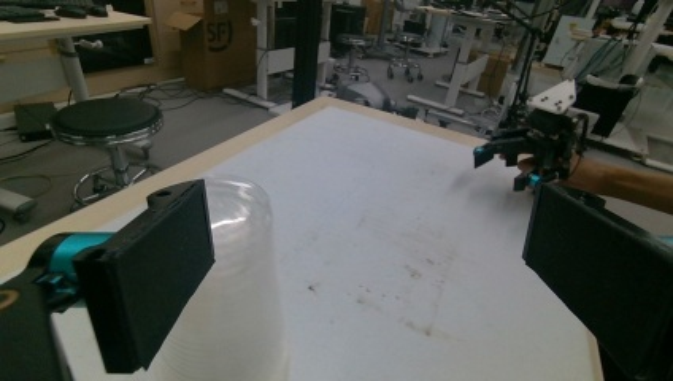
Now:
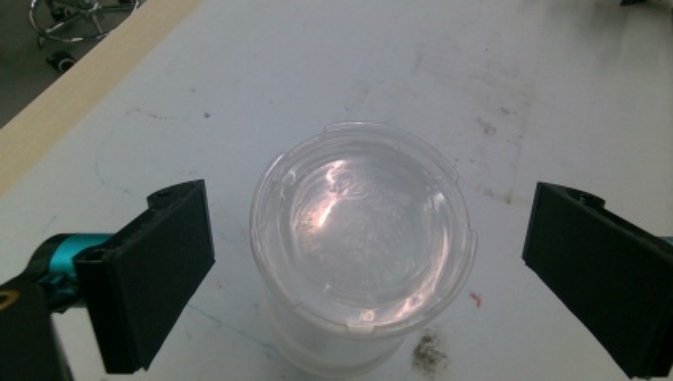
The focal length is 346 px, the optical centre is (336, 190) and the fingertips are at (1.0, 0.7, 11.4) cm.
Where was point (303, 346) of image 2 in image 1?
out of view
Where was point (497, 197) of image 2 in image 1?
[418, 329]
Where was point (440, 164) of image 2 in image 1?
[368, 297]
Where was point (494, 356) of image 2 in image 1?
out of view
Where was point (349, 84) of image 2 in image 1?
[302, 232]
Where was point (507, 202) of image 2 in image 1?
[426, 334]
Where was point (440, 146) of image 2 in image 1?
[370, 284]
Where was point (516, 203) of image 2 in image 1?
[435, 336]
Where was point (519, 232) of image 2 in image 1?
[438, 361]
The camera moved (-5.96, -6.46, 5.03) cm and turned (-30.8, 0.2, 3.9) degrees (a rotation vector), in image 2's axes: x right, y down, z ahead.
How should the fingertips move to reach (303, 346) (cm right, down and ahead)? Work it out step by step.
In image 1: out of view, so can't triangulate
Depth by eye ≈ 22.3 cm
Right of the camera = (x - centre x) * depth / focal length = (303 - 336) * 22.3 / 346 = -2.1 cm
Down from the camera = (y - centre y) * depth / focal length = (346 - 190) * 22.3 / 346 = 10.1 cm
From the fingertips = (right, down, depth) - fingertips = (-2.1, 10.1, 22.3) - (1.0, 0.7, 11.4) = (-3.1, 9.4, 10.9) cm
Is that point where the fingertips would close? no
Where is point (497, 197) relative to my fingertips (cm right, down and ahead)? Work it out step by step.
In image 1: (418, 329)
Lens distortion: small
With the camera's turn undone = (418, 329) rotated by (30.8, -0.2, -3.9) degrees = (415, 130)
Disparity in x = 415 - 497 = -82 px
Pixels from centre = 415 - 336 = 79 px
Depth = (focal length * move right - pixels from centre * move ahead) / disparity = (346 * (-5.96) - 79 * 5.03) / (-82) = (-2062.16 - 397.37) / (-82) = -2459.53 / (-82) = 30.0 cm
Right of the camera = (x - centre x) * depth / focal length = (497 - 336) * 30.0 / 346 = 14.0 cm
Down from the camera = (y - centre y) * depth / focal length = (197 - 190) * 30.0 / 346 = 0.6 cm
From the fingertips = (right, down, depth) - fingertips = (14.0, 0.6, 30.0) - (1.0, 0.7, 11.4) = (13.0, -0.1, 18.6) cm
Is that point where the fingertips would close? no
